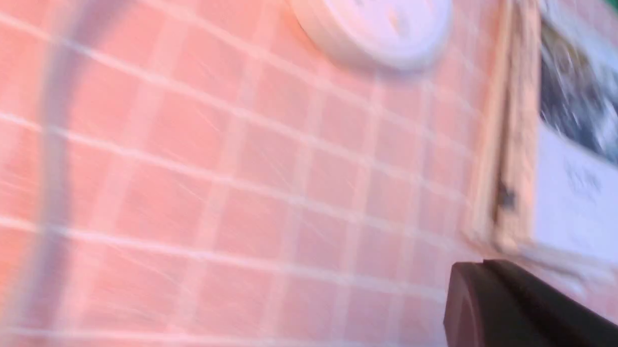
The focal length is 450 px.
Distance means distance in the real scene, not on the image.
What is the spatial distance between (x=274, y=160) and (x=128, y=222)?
8.5 centimetres

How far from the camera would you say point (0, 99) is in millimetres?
178

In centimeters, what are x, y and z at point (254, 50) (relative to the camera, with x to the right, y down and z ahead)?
(-3.1, -6.9, 25.7)

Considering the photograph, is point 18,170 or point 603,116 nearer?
point 18,170

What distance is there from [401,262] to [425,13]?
17.0 centimetres

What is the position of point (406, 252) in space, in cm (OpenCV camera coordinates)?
(6.6, 5.4, 30.8)

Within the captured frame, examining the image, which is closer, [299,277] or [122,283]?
[122,283]

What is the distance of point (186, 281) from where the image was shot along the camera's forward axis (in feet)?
0.694

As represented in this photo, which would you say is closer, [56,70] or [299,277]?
[56,70]

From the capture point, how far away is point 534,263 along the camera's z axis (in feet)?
1.191

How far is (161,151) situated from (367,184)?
0.135m

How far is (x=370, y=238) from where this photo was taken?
28.8cm

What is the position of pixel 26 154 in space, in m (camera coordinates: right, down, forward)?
(-0.111, -0.007, 0.180)

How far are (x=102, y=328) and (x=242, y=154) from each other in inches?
4.10

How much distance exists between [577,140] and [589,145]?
0.028 meters

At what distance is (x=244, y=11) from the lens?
0.849 ft

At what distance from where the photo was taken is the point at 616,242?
1.447ft

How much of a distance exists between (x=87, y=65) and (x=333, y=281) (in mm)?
170

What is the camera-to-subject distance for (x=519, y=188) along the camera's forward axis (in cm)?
33.2

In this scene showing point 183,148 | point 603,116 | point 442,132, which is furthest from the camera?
point 603,116

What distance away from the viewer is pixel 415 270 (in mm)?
311

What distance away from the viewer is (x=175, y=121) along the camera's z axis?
0.221 metres

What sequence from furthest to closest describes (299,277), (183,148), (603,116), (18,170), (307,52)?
(603,116), (307,52), (299,277), (183,148), (18,170)
